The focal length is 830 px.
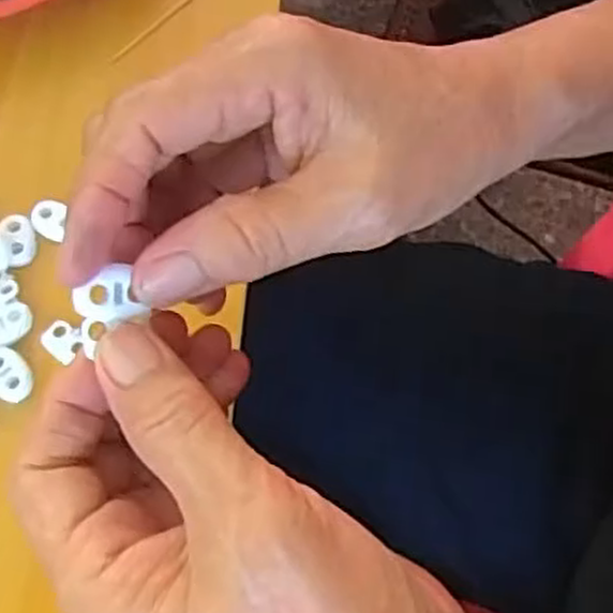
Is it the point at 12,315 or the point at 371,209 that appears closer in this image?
the point at 371,209

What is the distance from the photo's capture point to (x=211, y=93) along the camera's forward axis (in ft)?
0.677

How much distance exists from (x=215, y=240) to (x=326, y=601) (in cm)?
8.8

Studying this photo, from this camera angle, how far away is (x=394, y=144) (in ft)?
0.711

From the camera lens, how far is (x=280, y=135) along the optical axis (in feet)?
0.721

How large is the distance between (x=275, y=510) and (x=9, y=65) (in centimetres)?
27.0

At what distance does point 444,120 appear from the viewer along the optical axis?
226mm

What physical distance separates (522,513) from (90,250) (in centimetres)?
28.2

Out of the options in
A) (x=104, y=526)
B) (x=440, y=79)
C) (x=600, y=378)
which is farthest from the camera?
(x=600, y=378)

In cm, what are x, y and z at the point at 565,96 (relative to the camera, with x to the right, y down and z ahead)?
(7.7, -6.3, 25.1)

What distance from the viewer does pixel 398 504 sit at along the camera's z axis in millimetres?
432

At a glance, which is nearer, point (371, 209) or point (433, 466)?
point (371, 209)

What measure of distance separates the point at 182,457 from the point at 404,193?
0.088 metres

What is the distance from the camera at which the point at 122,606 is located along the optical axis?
193 mm

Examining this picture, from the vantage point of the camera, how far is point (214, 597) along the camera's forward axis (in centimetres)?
18.9

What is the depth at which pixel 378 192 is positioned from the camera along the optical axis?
21.7 centimetres

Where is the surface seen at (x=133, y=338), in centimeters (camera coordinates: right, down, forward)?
(-4.6, 0.8, 21.8)

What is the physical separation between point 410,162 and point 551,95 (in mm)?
57

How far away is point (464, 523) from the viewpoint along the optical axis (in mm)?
429

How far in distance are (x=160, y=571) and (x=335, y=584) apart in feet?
0.136

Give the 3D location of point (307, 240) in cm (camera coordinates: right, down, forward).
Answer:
(0.0, -1.7, 21.8)

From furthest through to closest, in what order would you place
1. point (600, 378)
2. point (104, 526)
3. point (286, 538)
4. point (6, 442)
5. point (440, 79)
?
point (600, 378) > point (6, 442) > point (440, 79) > point (104, 526) > point (286, 538)
